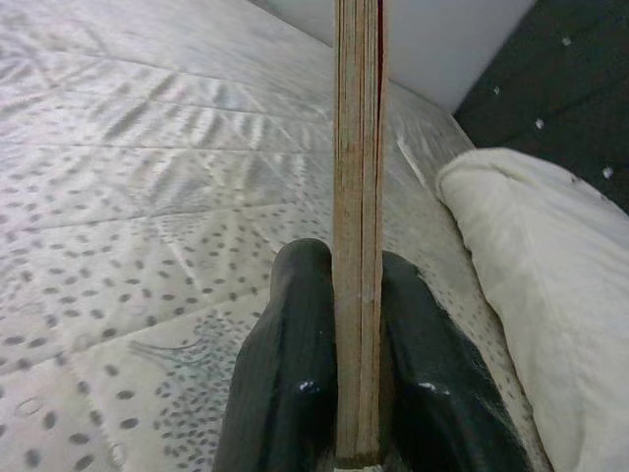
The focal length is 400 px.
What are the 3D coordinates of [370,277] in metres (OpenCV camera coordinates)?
(0.009, 0.007, 0.068)

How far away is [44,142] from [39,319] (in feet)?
0.624

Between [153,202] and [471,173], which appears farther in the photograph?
[471,173]

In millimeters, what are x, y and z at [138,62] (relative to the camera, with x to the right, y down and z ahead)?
(-252, -242, 557)

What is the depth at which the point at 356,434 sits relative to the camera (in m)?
0.066

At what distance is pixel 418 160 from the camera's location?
2.877ft

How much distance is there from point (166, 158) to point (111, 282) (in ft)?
0.595

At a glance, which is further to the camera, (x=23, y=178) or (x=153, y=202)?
(x=153, y=202)

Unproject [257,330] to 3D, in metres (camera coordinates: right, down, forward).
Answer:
(-0.010, 0.015, 0.064)

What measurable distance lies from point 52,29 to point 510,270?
2.151 feet

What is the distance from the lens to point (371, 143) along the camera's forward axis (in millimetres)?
72

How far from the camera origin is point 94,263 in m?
0.287

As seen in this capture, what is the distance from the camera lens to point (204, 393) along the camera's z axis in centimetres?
25.6

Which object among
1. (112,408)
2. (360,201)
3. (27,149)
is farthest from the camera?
(27,149)

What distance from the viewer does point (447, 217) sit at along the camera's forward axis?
0.722m

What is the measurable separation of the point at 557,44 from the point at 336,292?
1.291 m

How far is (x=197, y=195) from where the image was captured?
0.401 m

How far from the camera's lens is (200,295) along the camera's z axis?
0.311 m

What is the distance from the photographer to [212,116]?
0.545 meters

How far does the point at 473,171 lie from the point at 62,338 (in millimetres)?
632

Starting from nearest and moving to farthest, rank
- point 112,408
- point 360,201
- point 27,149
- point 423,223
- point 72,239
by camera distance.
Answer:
point 360,201, point 112,408, point 72,239, point 27,149, point 423,223

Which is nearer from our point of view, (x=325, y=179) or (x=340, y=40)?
(x=340, y=40)

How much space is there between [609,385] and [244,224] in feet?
1.183
